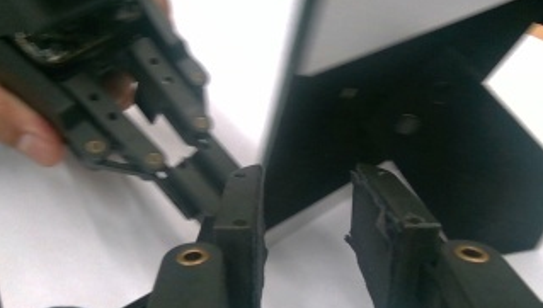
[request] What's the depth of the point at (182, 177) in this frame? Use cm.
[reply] 15.7 cm
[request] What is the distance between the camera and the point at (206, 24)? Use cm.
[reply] 37.7 cm
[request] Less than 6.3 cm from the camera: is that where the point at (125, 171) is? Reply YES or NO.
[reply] NO
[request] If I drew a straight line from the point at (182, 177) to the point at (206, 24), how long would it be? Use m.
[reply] 0.262 m
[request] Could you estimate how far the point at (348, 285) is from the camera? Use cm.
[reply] 18.1 cm
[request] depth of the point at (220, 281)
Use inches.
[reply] 2.4 in
